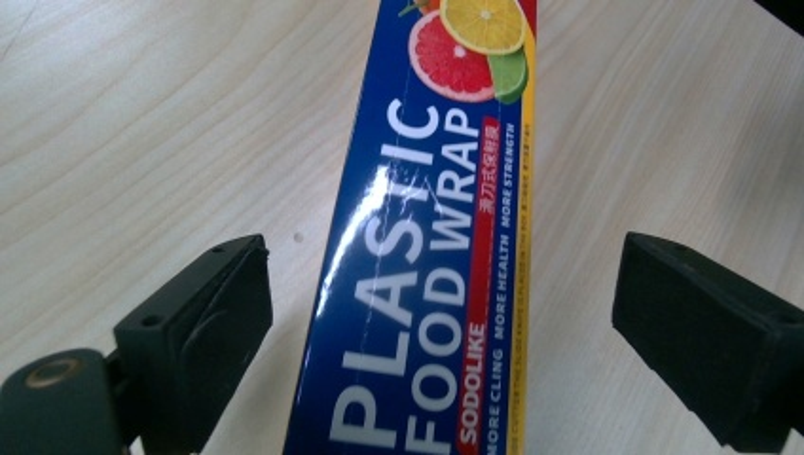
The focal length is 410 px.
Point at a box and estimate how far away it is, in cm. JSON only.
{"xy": [412, 387], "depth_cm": 8.7}
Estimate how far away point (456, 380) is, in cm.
8.9
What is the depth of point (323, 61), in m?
0.177
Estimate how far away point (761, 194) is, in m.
0.202
